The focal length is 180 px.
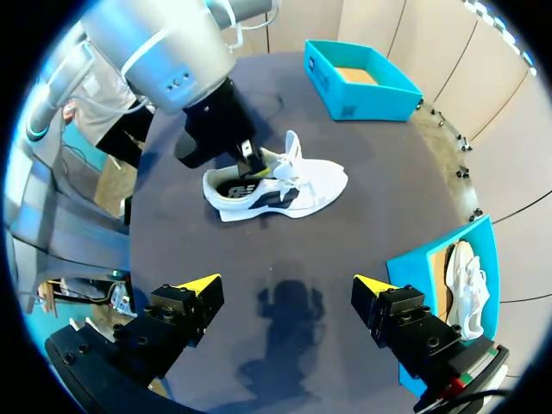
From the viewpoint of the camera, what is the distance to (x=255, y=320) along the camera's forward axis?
31.8 centimetres

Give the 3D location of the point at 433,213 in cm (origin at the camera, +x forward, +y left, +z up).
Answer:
(38.9, -40.7, -0.3)

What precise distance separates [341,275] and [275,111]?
47.9 cm

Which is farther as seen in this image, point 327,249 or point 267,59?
point 267,59

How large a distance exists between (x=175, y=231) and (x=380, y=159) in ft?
1.834

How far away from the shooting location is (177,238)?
14.56 inches

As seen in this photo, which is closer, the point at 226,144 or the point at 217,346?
the point at 226,144

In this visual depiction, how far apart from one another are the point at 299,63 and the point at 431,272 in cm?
86.7

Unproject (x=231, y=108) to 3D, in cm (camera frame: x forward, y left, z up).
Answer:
(15.8, 5.8, 10.7)

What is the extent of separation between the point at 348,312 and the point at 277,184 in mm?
295

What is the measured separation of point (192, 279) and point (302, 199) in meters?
0.293

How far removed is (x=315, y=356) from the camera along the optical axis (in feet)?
0.955

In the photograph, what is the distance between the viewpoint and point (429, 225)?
0.378 metres

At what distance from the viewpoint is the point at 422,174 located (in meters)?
0.426

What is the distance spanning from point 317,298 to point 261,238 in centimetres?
17.0

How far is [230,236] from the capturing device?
0.373m

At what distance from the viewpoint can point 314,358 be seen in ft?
0.950

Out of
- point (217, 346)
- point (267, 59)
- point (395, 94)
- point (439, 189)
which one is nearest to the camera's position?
point (217, 346)

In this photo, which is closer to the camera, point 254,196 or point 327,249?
point 254,196

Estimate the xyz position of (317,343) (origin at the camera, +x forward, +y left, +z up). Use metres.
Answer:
(0.301, -0.062, -0.272)

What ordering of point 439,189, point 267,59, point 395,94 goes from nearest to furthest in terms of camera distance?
1. point 395,94
2. point 439,189
3. point 267,59

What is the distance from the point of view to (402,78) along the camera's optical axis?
41.0 cm

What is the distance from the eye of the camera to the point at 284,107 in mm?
494
